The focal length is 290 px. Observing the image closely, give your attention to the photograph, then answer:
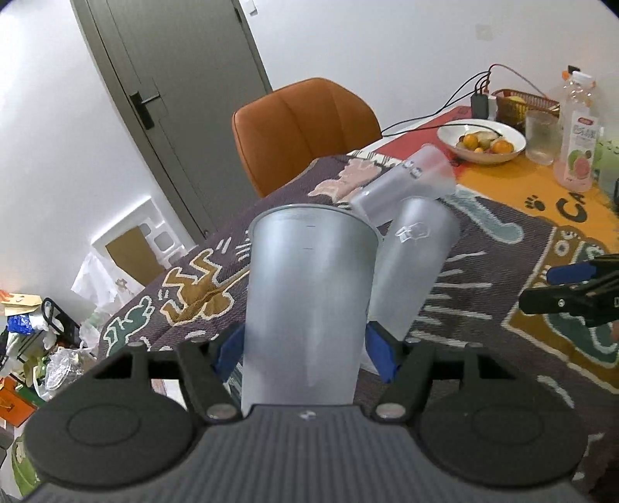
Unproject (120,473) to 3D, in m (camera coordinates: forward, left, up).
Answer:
(0.033, 0.034, -0.040)

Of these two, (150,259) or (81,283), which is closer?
(81,283)

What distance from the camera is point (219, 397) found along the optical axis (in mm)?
65

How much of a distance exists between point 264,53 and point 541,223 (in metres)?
1.696

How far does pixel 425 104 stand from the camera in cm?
89.5

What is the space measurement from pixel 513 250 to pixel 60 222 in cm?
184.7

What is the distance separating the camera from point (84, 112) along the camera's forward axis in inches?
39.56

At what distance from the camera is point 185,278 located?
459 millimetres

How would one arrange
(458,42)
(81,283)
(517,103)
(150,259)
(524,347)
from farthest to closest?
(150,259), (81,283), (458,42), (517,103), (524,347)

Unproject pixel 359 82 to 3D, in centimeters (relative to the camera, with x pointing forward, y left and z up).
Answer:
(106.2, -22.9, 76.1)

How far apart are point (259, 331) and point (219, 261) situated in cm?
35.9

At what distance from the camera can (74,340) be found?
49.20 inches

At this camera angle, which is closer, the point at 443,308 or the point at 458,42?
the point at 443,308

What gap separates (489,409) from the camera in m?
0.052

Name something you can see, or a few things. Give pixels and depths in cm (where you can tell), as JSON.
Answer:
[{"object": "juice bottle", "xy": [576, 135]}, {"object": "glass", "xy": [542, 135]}, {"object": "frosted plastic cup", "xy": [309, 293], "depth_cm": 12.4}, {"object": "white fruit bowl", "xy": [482, 141], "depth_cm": 49.2}, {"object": "orange chair", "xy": [302, 128], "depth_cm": 81.5}]

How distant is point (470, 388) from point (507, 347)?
24.0 centimetres

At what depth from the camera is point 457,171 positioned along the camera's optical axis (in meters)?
0.481

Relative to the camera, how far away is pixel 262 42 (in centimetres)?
131.5
